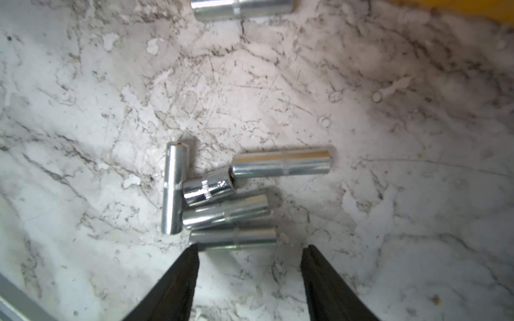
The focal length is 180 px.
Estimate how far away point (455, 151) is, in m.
0.09
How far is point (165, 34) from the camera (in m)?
0.10
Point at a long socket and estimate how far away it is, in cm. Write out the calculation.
Position in the image: (177, 149)
Edge pixels: (172, 234), (178, 142)
Apparent span = sqrt((178 - 172)^2 + (234 - 142)^2) = 92 px
Actual span: about 4.7 cm
Distance = focal length * actual span / apparent span = 180 * 4.7 / 92 = 9.2 cm
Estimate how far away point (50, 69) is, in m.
0.10
